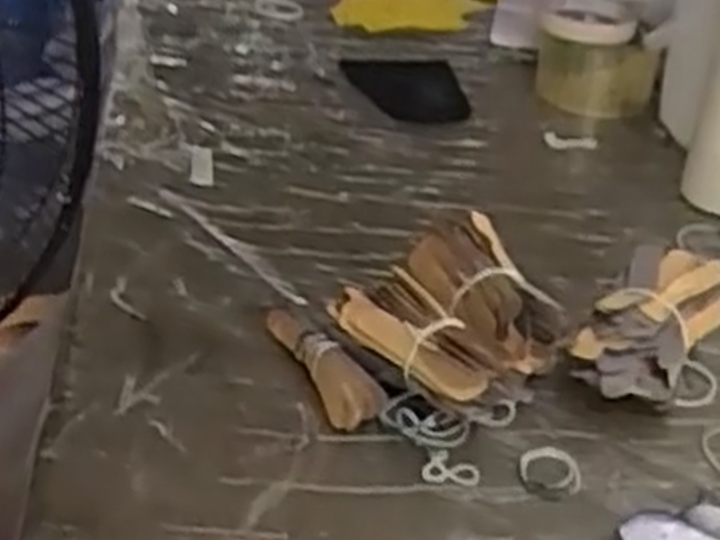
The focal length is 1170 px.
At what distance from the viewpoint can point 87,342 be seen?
2.111ft

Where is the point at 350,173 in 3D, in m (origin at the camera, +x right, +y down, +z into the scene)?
(-0.007, -0.071, 0.855)

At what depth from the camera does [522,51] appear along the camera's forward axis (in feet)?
3.544

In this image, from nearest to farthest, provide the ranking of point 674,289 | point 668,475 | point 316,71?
point 668,475 → point 674,289 → point 316,71

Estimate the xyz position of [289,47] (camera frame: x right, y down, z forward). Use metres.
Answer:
(-0.062, -0.197, 1.034)

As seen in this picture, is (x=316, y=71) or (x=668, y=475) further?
(x=316, y=71)

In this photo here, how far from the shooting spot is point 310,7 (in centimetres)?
112.2

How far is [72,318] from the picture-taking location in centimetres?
65.7

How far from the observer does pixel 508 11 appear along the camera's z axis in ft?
3.479

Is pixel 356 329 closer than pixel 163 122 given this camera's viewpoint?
Yes

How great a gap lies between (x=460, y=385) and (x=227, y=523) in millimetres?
130

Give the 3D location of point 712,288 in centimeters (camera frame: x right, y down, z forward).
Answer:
(20.6, 1.1, 67.1)

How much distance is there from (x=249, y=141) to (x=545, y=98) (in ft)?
0.908

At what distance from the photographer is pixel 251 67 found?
3.268 ft

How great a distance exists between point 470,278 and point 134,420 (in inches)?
7.91

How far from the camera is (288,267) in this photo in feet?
2.413

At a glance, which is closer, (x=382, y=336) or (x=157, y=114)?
(x=382, y=336)

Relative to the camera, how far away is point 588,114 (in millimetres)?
998

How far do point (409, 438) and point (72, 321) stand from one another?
0.199 m

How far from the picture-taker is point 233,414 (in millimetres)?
605

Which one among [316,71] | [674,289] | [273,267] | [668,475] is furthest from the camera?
[316,71]

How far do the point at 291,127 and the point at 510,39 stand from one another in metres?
0.284

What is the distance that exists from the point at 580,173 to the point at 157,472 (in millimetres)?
452
